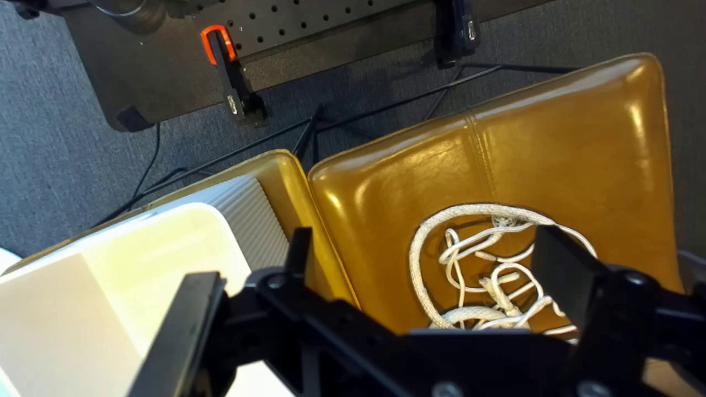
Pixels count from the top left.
distance camera to the surface at column 363, row 200	0.5 meters
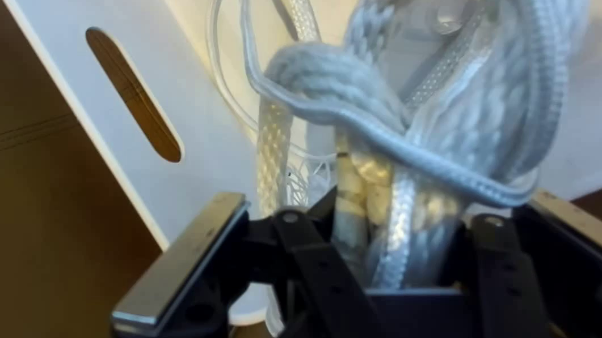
distance camera to the surface at column 323, row 35	0.3 meters
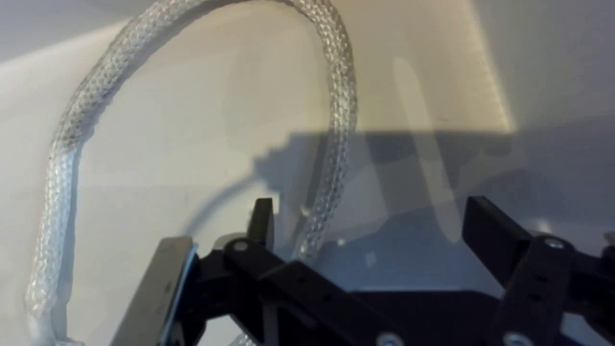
distance camera to the surface at column 536, row 248	0.1 meters
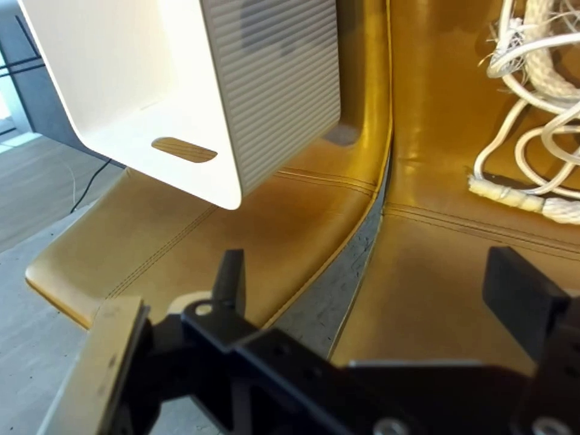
distance camera to the surface at column 30, row 137	2.5 meters
